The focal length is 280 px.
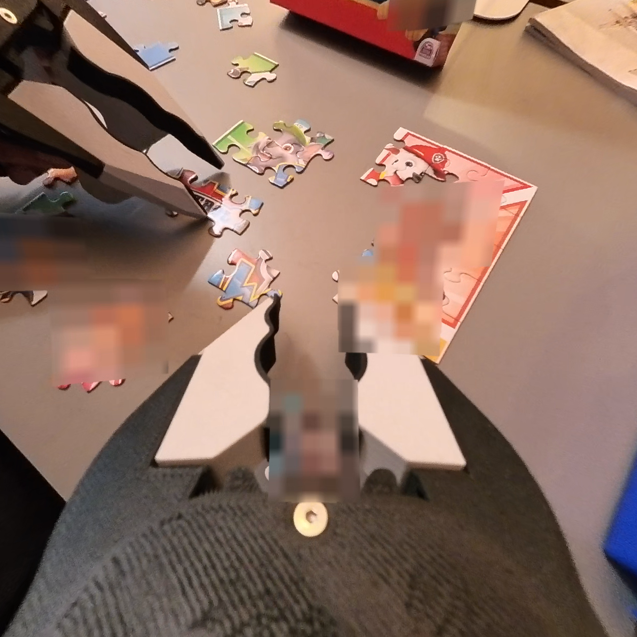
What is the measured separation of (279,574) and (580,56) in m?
0.431

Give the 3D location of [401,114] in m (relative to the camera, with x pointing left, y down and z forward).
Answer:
(-0.071, -0.177, 0.249)

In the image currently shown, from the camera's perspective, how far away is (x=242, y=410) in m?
0.073

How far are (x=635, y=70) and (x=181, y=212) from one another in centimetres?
40.3

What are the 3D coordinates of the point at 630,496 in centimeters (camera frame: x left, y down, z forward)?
(-15.5, 8.9, 14.1)

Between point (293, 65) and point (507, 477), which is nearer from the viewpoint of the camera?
point (507, 477)

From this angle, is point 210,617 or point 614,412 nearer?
point 210,617

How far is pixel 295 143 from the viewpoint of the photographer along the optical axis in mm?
237

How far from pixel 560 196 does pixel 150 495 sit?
29.7 centimetres

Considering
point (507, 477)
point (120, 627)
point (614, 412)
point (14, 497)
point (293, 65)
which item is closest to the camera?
point (120, 627)

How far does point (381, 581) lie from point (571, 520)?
168 millimetres

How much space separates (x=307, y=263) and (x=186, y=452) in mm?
153

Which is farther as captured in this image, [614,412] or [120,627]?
[614,412]

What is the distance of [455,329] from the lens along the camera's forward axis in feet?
0.590

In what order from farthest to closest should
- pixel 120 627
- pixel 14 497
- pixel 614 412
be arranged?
pixel 614 412
pixel 14 497
pixel 120 627

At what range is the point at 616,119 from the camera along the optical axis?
24.4 centimetres

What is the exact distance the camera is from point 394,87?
0.262 meters

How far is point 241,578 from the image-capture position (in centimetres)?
4.2

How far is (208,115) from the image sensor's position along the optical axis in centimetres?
25.0

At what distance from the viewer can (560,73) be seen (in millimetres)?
265

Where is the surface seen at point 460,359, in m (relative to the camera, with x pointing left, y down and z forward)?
(-0.086, 0.025, 0.173)

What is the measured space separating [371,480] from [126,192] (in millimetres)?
221

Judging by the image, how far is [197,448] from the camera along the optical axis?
0.064 m
